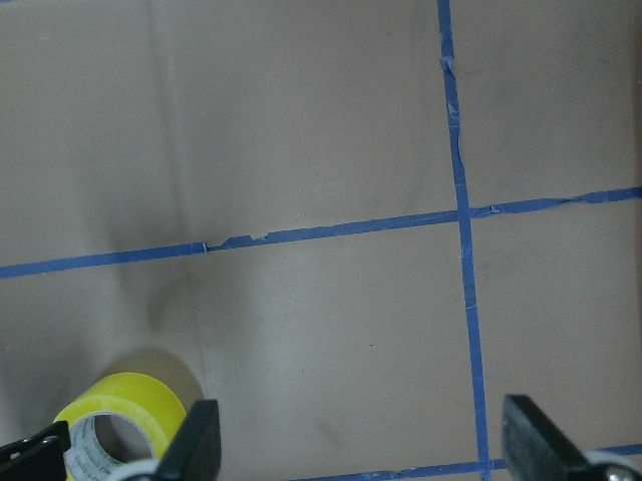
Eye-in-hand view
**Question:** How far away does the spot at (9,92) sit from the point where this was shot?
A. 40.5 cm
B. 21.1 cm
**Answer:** A.

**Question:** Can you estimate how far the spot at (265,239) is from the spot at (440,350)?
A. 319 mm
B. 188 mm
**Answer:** B.

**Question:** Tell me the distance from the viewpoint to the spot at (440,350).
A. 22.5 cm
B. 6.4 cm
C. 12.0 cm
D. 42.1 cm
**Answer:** D.

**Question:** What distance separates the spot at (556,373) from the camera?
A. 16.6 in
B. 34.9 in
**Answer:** A.

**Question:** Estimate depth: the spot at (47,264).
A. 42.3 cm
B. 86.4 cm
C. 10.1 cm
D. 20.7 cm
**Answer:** A.

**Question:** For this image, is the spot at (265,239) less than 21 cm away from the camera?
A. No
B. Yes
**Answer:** A.

